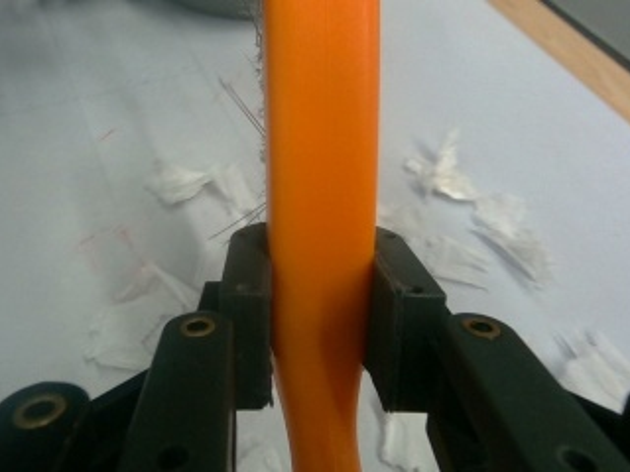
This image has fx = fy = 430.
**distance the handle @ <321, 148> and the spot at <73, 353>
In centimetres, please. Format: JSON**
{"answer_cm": 18.2}

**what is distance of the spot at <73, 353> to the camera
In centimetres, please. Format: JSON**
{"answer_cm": 19.7}

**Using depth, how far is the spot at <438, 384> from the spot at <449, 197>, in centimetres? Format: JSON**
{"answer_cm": 23.0}

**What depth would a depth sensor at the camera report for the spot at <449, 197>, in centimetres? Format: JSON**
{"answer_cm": 29.1}

